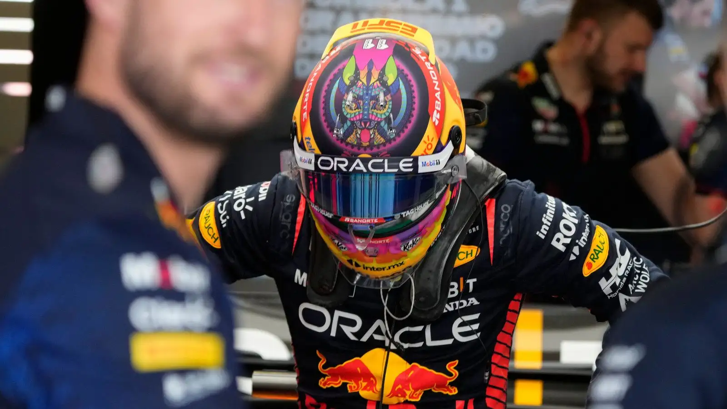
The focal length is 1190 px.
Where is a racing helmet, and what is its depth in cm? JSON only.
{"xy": [378, 147], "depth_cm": 160.3}
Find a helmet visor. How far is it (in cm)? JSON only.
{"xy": [373, 183], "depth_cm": 160.4}
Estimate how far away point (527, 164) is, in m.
2.221
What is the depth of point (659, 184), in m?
2.245
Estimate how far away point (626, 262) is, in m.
1.726
